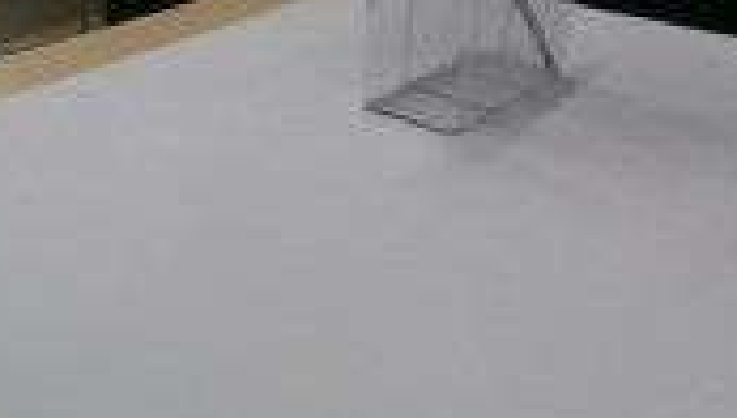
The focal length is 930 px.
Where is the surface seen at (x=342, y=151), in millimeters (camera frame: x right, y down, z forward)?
(-13, -27, 447)

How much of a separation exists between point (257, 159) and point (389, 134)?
73mm

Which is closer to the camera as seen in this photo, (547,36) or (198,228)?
(198,228)

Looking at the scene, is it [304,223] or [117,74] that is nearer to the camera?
[304,223]

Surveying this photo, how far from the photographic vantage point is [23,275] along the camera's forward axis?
0.335m

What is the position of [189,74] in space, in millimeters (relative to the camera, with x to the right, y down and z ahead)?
(-103, -77, 527)

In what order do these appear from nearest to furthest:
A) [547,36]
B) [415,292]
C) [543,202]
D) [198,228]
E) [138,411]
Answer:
[138,411] → [415,292] → [198,228] → [543,202] → [547,36]

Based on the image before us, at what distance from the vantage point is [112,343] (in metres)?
0.303

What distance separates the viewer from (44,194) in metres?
0.391

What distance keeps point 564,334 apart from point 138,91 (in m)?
0.280

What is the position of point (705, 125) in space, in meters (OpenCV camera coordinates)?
(0.175, -0.043, 0.501)

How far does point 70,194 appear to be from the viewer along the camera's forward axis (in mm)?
393

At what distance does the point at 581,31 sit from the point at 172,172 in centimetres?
33.4

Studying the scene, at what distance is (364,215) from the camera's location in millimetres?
391

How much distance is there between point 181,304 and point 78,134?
158mm

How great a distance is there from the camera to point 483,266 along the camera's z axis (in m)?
0.361

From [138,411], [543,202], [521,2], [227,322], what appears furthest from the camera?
[521,2]

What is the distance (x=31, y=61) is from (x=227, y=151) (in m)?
0.223

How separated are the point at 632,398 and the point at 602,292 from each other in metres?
0.062

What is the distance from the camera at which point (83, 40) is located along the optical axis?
0.627m

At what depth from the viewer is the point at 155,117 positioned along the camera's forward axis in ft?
1.536

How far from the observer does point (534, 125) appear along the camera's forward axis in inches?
19.23

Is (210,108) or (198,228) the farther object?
(210,108)
